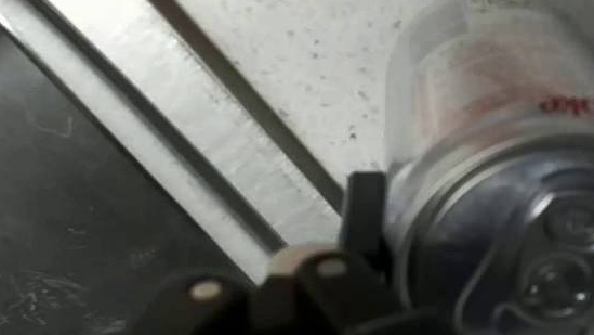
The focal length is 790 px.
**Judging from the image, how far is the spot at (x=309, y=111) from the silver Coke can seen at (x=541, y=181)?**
140 mm

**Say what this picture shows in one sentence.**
A silver Coke can lies on its side on a speckled pale surface beside a metal strip, with dark gripper parts at the bottom edge of the view.

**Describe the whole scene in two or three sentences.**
A silver can with red lettering is on the right, its top and pull tab facing the camera, and it looks blurred. Behind it is a pale, speckled surface, with a shiny metal strip running diagonally and a dark, scuffed area at the lower left. Black gripper parts stick up from the bottom edge of the image.

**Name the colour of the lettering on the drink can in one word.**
Red

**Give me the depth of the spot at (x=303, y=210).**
278 mm

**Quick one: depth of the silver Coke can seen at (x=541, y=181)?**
131 mm

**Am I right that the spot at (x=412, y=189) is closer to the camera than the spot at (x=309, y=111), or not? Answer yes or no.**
Yes

